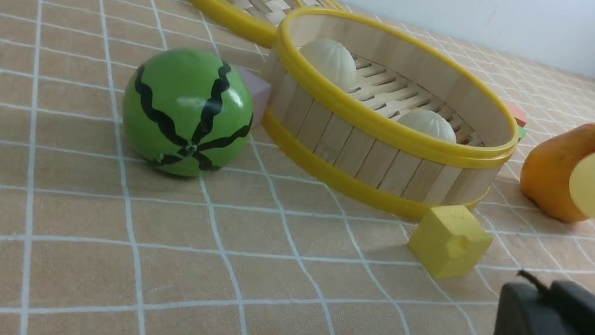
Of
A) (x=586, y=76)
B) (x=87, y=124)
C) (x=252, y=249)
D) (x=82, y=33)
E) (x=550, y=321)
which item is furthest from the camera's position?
(x=586, y=76)

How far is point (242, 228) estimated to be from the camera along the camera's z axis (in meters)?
0.342

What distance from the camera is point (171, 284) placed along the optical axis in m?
0.286

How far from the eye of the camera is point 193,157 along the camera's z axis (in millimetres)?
331

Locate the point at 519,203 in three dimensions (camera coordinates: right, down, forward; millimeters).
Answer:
(202, 33, 517)

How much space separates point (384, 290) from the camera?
34.6 cm

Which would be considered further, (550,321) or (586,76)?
(586,76)

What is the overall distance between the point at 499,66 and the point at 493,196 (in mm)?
429

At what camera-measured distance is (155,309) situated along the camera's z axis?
0.889 feet

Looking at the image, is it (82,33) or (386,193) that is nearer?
(386,193)

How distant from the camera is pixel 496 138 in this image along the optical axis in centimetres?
48.7

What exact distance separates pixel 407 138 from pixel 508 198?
0.180m

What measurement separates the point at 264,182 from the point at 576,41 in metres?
0.825

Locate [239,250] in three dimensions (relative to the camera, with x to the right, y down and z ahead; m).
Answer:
(-0.033, 0.047, 0.325)

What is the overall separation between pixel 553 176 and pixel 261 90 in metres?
0.268

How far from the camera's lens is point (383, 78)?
1.844 ft

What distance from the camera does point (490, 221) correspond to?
0.469 m

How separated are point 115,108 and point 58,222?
4.73 inches

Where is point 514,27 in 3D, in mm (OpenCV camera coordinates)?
(355, -229, 938)

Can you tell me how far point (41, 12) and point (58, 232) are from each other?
0.795 feet

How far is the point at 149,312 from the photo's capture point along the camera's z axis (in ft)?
0.881

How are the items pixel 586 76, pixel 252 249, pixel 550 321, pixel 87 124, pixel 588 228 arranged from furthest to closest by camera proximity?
1. pixel 586 76
2. pixel 588 228
3. pixel 87 124
4. pixel 252 249
5. pixel 550 321

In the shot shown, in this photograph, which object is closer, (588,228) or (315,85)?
(315,85)
